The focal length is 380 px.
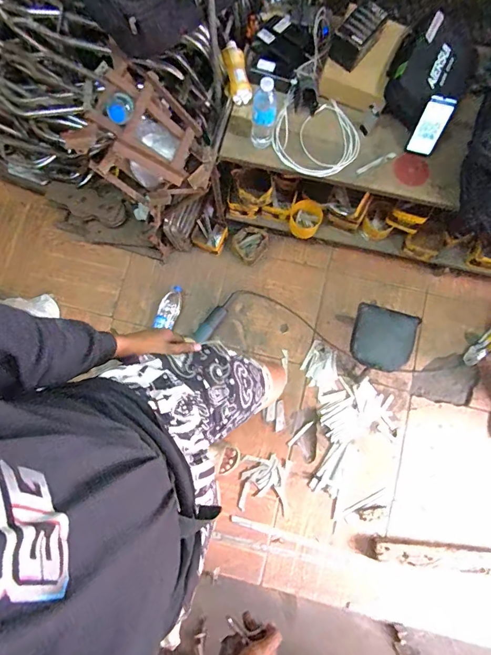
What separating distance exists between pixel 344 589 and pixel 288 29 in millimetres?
1869

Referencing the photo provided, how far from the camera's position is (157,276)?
153.6 centimetres

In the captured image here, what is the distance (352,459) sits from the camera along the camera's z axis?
4.659ft

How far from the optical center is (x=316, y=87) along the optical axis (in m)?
1.126

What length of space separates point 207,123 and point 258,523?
4.593 feet

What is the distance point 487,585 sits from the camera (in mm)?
1324

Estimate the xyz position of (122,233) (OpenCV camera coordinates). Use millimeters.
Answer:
(-503, -383, 1552)

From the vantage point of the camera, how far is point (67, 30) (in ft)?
3.689

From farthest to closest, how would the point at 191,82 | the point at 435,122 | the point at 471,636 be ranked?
the point at 471,636 → the point at 191,82 → the point at 435,122

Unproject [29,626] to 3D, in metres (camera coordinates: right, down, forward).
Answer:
(-0.104, 0.144, 0.183)

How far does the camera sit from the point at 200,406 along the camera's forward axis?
607 millimetres

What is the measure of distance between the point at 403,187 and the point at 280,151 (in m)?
0.373

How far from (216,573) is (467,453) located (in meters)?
1.020

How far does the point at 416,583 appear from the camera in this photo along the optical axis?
131.5cm

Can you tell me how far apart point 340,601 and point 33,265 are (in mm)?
1764

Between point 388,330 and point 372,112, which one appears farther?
point 388,330

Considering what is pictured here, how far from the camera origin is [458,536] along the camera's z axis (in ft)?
4.424

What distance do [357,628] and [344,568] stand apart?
0.174 m

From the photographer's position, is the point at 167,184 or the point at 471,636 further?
the point at 471,636

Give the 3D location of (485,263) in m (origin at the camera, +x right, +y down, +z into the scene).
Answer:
(0.869, -0.231, 1.379)

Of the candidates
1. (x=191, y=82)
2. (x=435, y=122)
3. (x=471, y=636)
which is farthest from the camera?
(x=471, y=636)

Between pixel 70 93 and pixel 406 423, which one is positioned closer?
pixel 70 93

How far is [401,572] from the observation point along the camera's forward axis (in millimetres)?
1327
